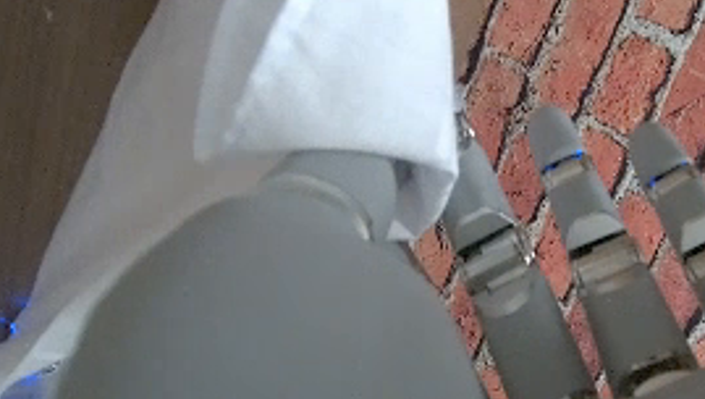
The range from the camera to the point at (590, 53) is 61.3 cm.
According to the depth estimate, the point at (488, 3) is 65.7 cm from the camera.
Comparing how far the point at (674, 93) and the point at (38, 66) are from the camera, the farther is the point at (674, 93).
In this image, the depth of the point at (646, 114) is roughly 59.2 cm.
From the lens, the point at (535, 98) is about 63.9 cm away.
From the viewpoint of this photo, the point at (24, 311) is 27.2 cm away.
